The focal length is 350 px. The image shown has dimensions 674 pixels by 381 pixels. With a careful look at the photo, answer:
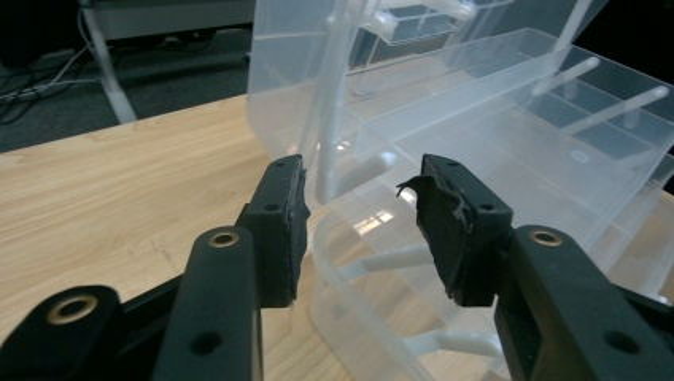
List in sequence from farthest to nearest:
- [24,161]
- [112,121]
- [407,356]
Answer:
[112,121]
[24,161]
[407,356]

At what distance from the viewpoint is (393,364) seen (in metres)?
0.220

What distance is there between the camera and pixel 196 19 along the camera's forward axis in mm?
1660

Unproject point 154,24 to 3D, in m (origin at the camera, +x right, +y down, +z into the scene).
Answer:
(-0.831, -0.761, 1.563)

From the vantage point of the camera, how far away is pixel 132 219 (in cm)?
34.8

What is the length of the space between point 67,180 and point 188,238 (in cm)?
15.7

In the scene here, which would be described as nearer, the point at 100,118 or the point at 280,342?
the point at 280,342

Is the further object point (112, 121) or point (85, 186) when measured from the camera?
point (112, 121)

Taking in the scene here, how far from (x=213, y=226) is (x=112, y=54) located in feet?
6.457

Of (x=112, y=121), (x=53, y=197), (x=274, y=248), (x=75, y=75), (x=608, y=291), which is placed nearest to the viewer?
(x=608, y=291)

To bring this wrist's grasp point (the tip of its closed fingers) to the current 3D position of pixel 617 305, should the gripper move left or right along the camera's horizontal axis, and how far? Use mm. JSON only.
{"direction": "right", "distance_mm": 35}

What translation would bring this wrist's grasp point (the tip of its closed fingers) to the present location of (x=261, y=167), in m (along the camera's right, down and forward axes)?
(-0.104, -0.037, 0.316)

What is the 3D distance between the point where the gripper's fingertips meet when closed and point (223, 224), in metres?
0.281

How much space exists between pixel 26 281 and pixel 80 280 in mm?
40

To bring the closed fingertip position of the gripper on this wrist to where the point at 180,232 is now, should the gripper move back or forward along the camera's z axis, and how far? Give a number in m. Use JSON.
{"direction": "forward", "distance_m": 0.233}

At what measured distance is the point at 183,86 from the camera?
1.721m

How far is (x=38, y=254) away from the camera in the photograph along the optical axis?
307mm

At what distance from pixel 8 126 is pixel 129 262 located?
1.524 m

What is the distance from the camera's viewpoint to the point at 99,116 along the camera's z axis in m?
1.463

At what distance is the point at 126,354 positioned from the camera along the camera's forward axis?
0.193 ft

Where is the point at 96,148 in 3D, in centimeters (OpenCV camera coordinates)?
(-28.9, -5.1, 41.0)

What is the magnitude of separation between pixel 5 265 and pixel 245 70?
5.895 ft

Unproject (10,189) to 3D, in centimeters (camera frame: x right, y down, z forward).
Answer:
(-33.5, -0.1, 35.1)

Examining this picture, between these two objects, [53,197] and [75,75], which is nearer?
[53,197]

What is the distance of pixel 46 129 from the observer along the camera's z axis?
1.359m

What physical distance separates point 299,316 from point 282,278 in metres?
0.241

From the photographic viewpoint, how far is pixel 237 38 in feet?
7.149
